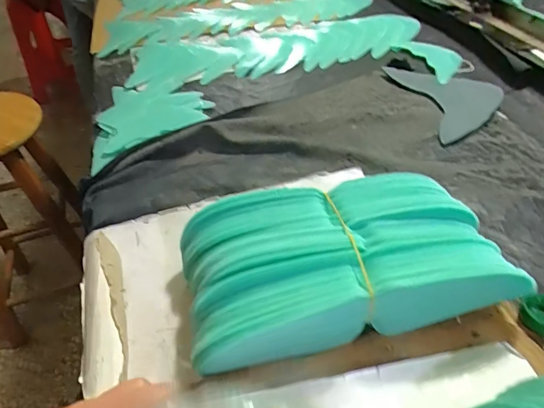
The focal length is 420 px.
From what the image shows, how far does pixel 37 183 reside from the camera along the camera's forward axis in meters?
0.91

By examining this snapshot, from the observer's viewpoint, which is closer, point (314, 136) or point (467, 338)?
point (467, 338)

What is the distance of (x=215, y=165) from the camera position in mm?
468

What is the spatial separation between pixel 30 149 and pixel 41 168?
63 mm

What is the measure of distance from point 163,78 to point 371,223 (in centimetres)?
41.4

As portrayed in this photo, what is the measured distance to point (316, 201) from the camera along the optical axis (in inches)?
13.41

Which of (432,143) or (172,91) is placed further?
(172,91)

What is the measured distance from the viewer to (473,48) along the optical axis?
1.999 ft

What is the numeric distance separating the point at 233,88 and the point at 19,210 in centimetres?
120.4

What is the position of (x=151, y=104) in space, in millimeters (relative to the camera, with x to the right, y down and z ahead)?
(-164, -136, 566)

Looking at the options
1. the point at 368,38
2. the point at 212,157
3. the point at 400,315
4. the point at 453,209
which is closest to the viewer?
the point at 400,315

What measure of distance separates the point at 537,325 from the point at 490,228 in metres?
0.10

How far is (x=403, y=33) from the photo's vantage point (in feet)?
2.32

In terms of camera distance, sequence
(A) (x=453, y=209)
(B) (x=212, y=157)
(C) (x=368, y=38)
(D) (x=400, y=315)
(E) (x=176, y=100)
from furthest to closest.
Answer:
(C) (x=368, y=38)
(E) (x=176, y=100)
(B) (x=212, y=157)
(A) (x=453, y=209)
(D) (x=400, y=315)

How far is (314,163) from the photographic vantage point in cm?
46.7

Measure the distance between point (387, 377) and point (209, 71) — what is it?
0.52m

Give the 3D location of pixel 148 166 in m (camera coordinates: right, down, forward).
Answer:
(-0.141, -0.043, 0.474)

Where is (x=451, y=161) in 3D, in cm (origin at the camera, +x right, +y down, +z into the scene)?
(19.4, -4.6, 45.0)

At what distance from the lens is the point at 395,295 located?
0.28 meters

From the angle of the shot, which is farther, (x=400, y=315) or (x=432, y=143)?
(x=432, y=143)

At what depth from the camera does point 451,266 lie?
0.923 ft

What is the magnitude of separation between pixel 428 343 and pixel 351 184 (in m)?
0.14

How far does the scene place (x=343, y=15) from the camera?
30.34 inches
